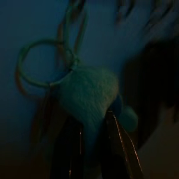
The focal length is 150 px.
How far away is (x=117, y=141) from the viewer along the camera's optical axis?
7.1 centimetres

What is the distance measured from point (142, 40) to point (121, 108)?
0.338 ft

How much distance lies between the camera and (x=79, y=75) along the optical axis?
9.4 cm

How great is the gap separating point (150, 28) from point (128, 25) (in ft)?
0.106

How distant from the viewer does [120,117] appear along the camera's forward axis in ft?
0.345

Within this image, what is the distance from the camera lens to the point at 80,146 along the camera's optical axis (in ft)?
0.227

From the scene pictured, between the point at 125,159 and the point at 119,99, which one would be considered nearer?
the point at 125,159

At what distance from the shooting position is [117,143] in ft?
0.231

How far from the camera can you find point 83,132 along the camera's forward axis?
0.078 m

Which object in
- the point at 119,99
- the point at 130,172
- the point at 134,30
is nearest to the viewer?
the point at 130,172

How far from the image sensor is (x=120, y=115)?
0.345 ft

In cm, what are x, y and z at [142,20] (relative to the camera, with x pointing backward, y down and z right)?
(-17.1, -7.8, 6.0)

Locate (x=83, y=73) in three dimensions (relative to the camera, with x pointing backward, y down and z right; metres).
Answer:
(-0.096, -0.010, -0.004)

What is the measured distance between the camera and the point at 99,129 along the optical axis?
0.081m

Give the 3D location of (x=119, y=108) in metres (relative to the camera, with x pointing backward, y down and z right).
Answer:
(-0.105, 0.013, 0.021)

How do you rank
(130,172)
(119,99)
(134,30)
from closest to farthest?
(130,172) → (119,99) → (134,30)

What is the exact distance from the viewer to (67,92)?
0.294ft

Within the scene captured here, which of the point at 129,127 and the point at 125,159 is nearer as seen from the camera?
the point at 125,159

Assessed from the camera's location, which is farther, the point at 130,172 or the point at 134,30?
the point at 134,30

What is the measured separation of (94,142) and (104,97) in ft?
0.084
